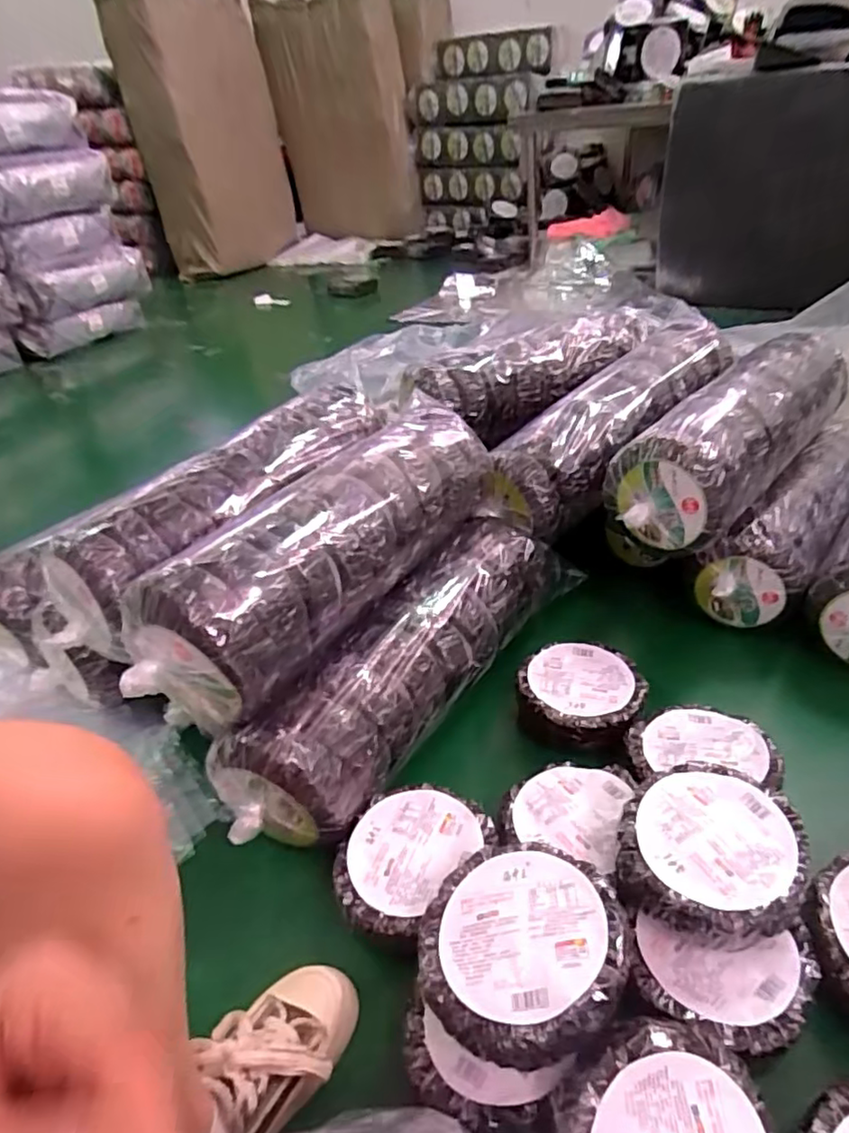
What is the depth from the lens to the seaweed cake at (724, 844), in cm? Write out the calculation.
Edge pixels: (616, 856), (807, 856)
Physical size across the line of sight ≈ 19.8 cm
Apparent size = 807 - 616 = 191 px
Focal length ≈ 620 px
Depth = focal length · physical size / apparent size = 620 · 19.8 / 191 = 64.3 cm
